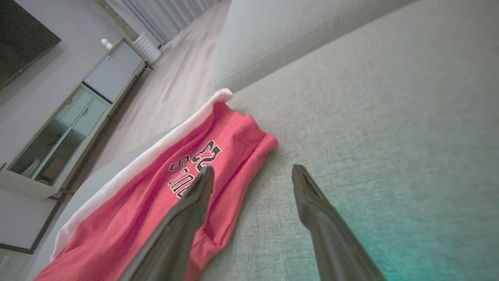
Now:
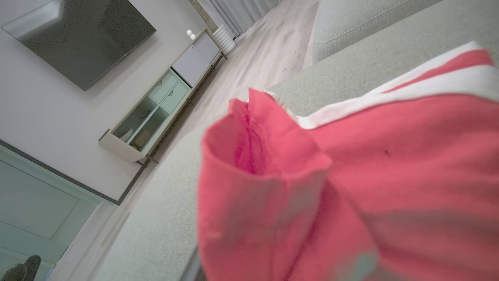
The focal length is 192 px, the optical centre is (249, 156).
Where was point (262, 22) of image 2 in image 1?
[187, 31]
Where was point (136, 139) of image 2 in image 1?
[45, 170]
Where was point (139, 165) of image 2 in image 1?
[54, 201]
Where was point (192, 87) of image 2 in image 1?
[113, 102]
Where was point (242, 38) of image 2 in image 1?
[168, 47]
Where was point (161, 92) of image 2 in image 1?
[72, 112]
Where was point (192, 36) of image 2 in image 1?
[109, 46]
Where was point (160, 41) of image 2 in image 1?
[68, 51]
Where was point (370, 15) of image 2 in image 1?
[253, 58]
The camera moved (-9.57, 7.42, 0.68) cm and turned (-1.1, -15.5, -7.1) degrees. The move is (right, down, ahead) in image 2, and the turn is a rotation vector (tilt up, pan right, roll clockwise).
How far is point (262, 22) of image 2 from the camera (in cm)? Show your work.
Match in image 1: (187, 31)
Lens distortion: small
Corrected for the turn = (187, 31) rotated by (1.1, 15.5, 7.1) degrees = (256, 27)
Parallax in x = 256 - 262 = -6 px, too small to triangulate
Depth by eye: about 288.0 cm
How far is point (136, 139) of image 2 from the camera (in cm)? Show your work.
Match in image 1: (45, 170)
Lens distortion: too large to triangulate
Depth by eye: about 191.8 cm
